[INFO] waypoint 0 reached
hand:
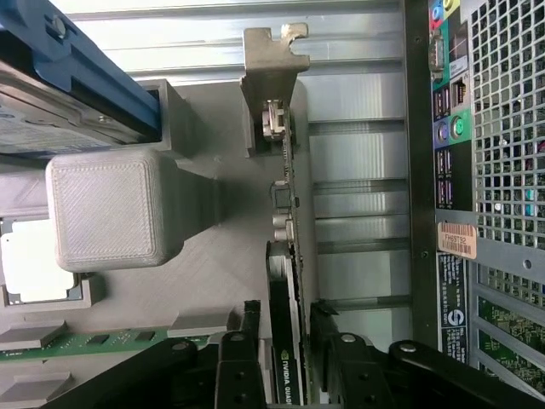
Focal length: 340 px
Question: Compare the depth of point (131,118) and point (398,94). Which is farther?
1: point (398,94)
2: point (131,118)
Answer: 1

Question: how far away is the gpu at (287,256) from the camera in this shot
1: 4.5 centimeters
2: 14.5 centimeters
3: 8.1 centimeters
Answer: 2

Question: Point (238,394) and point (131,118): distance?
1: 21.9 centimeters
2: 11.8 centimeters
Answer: 2

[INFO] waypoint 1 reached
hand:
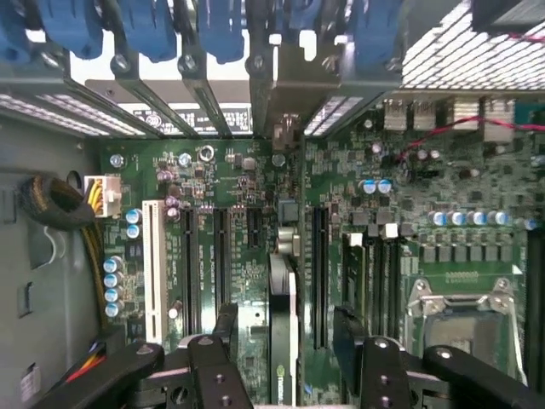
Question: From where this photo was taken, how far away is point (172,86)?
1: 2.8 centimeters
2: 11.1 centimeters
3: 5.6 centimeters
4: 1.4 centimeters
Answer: 2

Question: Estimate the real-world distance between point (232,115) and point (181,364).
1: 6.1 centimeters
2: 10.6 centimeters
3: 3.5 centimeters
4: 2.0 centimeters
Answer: 2

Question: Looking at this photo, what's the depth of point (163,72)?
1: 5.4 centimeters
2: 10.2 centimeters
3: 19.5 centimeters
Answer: 2

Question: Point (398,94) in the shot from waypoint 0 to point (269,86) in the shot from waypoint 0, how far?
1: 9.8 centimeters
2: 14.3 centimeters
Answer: 2

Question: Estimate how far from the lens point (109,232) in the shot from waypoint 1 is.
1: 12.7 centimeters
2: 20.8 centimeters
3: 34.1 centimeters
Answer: 2

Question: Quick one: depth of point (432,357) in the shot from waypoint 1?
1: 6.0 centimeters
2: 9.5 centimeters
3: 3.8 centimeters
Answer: 2

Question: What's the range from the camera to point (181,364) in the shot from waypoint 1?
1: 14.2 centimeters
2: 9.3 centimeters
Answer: 2

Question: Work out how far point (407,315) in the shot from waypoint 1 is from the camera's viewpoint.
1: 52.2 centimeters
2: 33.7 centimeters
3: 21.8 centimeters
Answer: 3

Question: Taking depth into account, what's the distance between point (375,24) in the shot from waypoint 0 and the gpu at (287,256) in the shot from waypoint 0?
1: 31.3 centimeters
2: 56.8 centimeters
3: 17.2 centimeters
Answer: 3

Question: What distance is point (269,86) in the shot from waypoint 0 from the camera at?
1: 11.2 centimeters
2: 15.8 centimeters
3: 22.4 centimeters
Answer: 1

